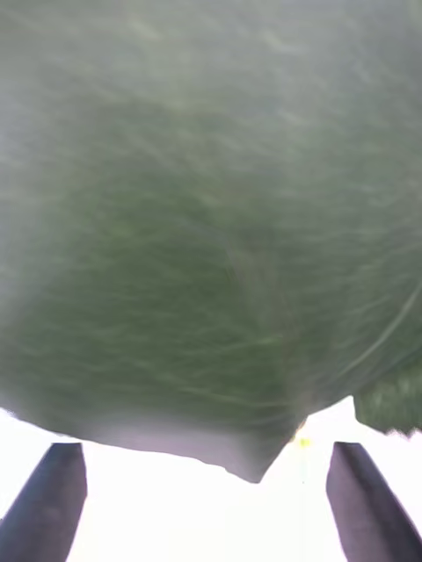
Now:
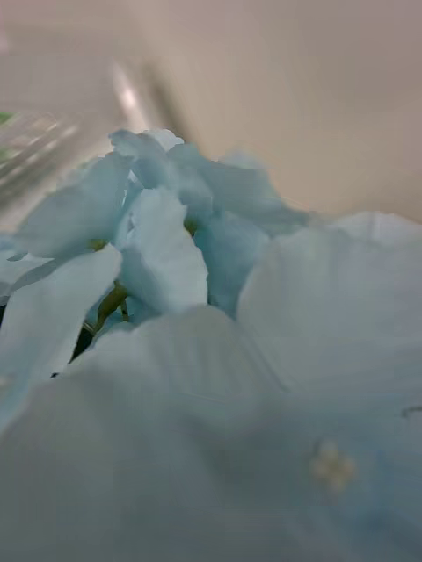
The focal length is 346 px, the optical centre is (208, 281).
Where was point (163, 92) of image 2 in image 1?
out of view
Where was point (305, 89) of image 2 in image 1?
out of view
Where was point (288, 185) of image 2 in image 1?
out of view
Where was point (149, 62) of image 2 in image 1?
out of view
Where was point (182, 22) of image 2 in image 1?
out of view
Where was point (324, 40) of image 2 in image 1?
out of view
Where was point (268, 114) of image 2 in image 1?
out of view
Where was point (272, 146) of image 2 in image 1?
out of view
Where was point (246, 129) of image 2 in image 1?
out of view
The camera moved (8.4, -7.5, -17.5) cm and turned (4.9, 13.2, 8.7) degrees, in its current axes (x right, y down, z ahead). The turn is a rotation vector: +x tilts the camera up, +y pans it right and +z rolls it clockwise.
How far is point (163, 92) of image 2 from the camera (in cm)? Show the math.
In image 1: out of view, so can't triangulate
Estimated depth ≈ 27.8 cm
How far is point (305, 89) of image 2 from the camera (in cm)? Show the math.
In image 1: out of view, so can't triangulate
Estimated depth ≈ 24.9 cm
